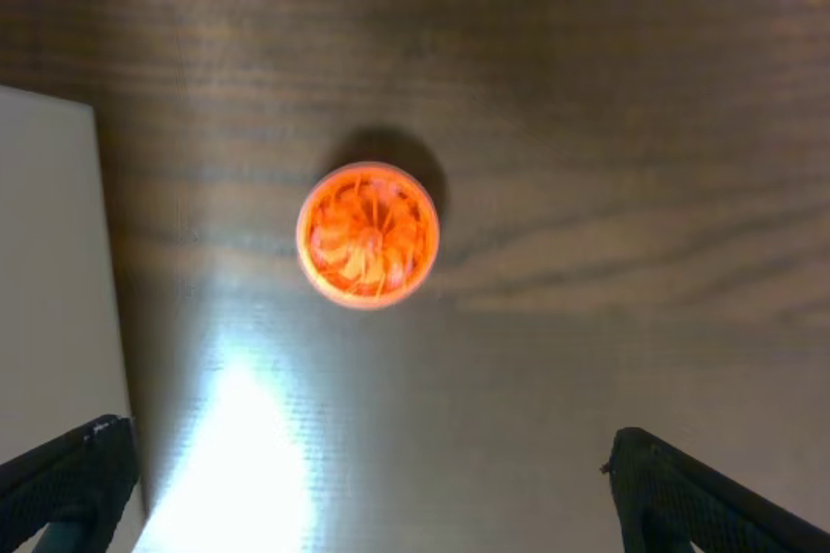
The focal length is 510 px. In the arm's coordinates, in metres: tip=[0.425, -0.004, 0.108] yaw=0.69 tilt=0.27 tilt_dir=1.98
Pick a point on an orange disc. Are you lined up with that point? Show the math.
Orange disc: pixel (367, 222)
Spot straight below the gripper: (347, 312)
Gap right in the image ≈ 0.007 m
Gap up in the image ≈ 0.040 m
Image right, in the arm's axes = (cos(yaw), sin(yaw)) = (cos(0.69), sin(0.69)) = (0.771, 0.637)
Image up, in the arm's axes = (-sin(yaw), cos(yaw)) = (-0.637, 0.771)
Move = gap right · image right + gap up · image up = 0.007 · (0.771, 0.637) + 0.040 · (-0.637, 0.771) = (-0.020, 0.035) m
Goal = tip + move = (0.425, -0.004) + (-0.020, 0.035) = (0.405, 0.031) m
Distance to move = √((-0.020)² + 0.035²) = 0.040 m
Lined up (within 0.02 m)? 0.040 ≥ 0.02, so no
